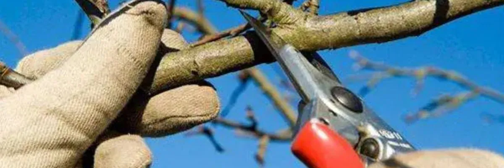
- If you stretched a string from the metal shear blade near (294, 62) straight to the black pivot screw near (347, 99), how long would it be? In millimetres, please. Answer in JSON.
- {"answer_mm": 31}
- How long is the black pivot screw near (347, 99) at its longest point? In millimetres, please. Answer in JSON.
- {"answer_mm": 18}
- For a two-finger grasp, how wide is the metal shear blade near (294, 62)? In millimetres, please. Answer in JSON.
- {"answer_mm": 17}
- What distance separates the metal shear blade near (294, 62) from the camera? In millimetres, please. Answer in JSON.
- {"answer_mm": 764}
